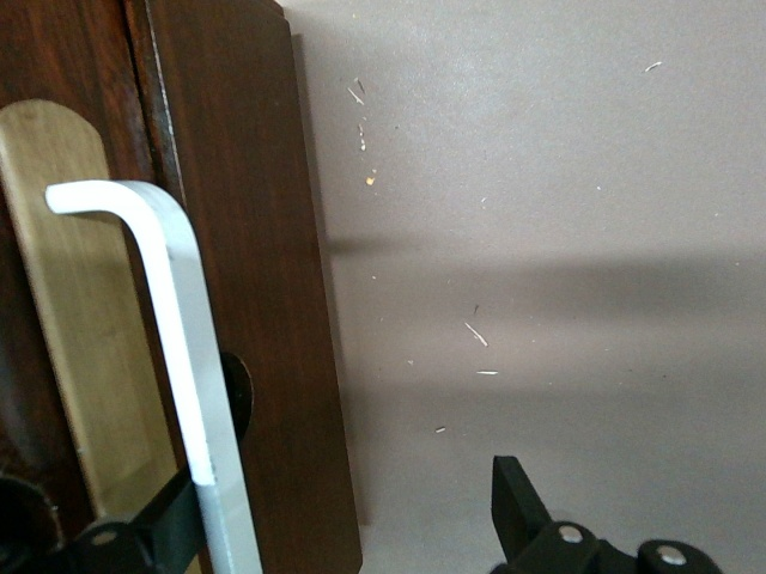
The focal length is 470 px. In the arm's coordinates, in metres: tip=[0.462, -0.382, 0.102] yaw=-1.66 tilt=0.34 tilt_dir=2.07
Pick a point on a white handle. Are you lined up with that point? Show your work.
White handle: pixel (158, 221)
Going straight down, the gripper lands at: (423, 349)
Error right in the image ~ -0.036 m
Error up in the image ~ 0.090 m
Image right, in the arm's axes = (cos(yaw), sin(yaw)) = (cos(-1.66), sin(-1.66)) = (-0.089, -0.996)
Image up, in the arm's axes = (-sin(yaw), cos(yaw)) = (0.996, -0.089)
Move = error right * image right + error up * image up = -0.036 * (-0.089, -0.996) + 0.090 * (0.996, -0.089) = (0.093, 0.028) m
Goal = tip + move = (0.462, -0.382) + (0.093, 0.028) = (0.555, -0.354) m
Length of the move = sqrt(0.093**2 + 0.028**2) = 0.097 m
Lined up (within 0.02 m)? 0.097 >= 0.02, so no
